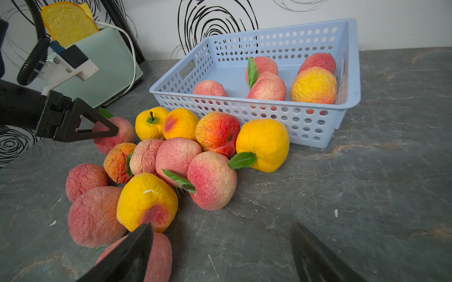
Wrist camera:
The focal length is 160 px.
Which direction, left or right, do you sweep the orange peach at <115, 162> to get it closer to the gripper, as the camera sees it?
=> right
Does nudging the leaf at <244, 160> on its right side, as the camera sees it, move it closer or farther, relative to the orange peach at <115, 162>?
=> closer
